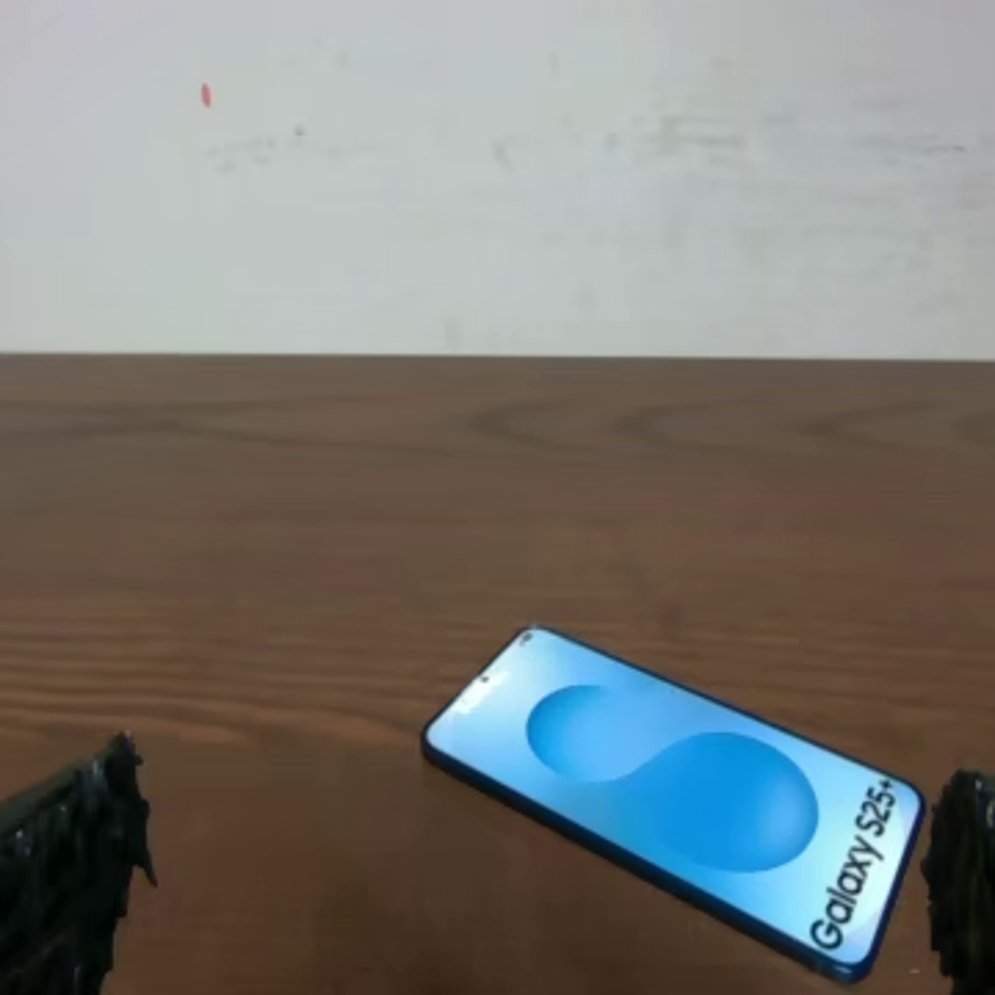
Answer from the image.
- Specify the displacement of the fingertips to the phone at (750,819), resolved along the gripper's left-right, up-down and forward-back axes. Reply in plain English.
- 6.7 cm right, 14.4 cm down and 13.9 cm forward to reach the phone.
